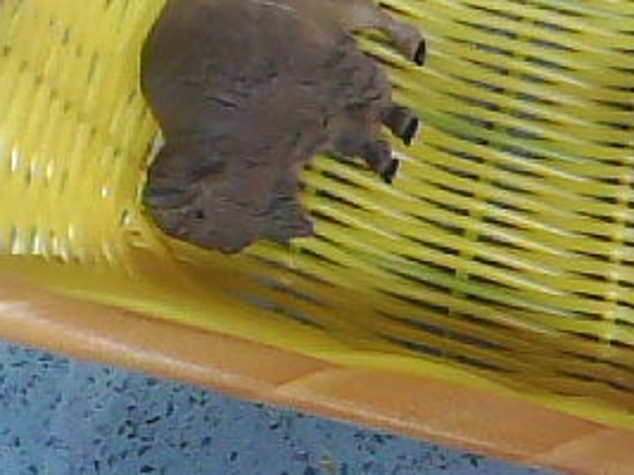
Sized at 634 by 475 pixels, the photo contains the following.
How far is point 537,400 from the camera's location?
0.190m

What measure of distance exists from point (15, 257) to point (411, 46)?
11.7 cm

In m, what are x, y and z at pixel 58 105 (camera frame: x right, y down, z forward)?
(-0.053, -0.027, 0.243)

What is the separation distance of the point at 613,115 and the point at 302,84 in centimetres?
8.3

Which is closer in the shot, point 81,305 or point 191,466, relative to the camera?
point 81,305

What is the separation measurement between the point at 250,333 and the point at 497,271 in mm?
86

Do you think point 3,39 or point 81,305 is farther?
point 3,39

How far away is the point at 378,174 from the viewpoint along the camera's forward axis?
10.93 inches

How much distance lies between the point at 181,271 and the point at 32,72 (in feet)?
0.185

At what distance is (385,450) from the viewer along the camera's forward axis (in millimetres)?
261

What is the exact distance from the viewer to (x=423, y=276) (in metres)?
0.267

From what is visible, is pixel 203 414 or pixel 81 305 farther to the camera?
pixel 203 414

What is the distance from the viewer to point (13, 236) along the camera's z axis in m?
0.229

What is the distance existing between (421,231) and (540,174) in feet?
0.108

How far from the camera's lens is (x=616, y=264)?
0.880 feet

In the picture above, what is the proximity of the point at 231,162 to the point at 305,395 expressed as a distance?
0.261ft

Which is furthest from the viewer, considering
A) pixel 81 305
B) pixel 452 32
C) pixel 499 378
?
pixel 452 32

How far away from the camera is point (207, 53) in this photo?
0.257m

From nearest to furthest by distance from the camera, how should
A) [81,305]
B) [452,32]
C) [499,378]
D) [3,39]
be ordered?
[81,305], [3,39], [499,378], [452,32]

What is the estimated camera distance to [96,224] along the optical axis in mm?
255

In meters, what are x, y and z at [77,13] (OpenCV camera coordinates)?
(-0.050, -0.046, 0.247)

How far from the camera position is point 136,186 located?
0.874 ft

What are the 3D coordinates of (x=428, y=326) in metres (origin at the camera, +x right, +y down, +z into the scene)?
(0.025, 0.020, 0.261)
